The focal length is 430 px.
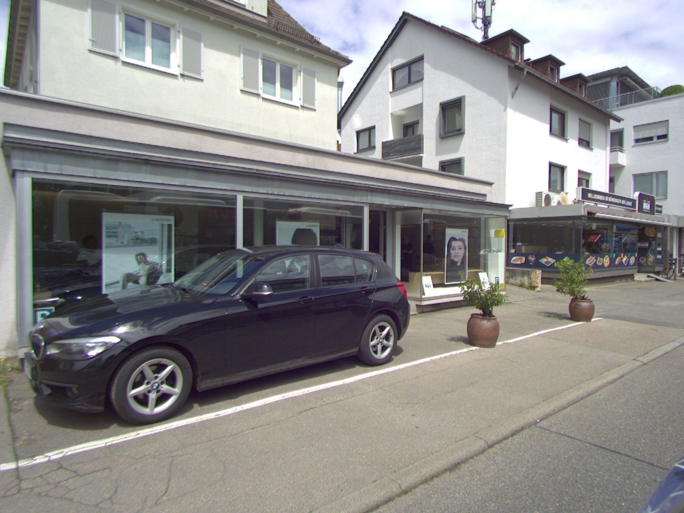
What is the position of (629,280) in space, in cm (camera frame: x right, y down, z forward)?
(1304, 105, 1936)

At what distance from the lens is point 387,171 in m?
9.22

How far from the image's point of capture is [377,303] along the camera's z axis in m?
5.19

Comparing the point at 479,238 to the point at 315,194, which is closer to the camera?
the point at 315,194

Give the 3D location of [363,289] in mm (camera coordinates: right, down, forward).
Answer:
(248, 369, 5015)

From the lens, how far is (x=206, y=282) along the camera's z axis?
486cm

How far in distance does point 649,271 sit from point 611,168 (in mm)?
6744

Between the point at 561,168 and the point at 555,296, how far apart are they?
12485 millimetres

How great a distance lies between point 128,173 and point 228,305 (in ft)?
8.35

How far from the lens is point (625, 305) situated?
36.7ft

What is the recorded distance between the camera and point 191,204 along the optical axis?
35.4 ft

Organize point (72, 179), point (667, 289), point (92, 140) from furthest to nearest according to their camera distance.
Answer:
point (667, 289) → point (92, 140) → point (72, 179)

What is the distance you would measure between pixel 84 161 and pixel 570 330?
789 centimetres

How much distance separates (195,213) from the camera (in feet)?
40.5

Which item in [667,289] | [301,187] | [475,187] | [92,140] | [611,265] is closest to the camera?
[92,140]

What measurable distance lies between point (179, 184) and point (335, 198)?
2684 mm

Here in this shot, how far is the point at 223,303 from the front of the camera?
4052 mm

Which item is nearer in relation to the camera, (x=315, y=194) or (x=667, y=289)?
(x=315, y=194)

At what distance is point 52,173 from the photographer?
4.91 metres

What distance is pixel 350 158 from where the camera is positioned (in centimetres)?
855

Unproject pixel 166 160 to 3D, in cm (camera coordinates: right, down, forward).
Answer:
(-259, -137, 634)

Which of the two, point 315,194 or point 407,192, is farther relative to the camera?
point 407,192

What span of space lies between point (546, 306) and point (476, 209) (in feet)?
9.45
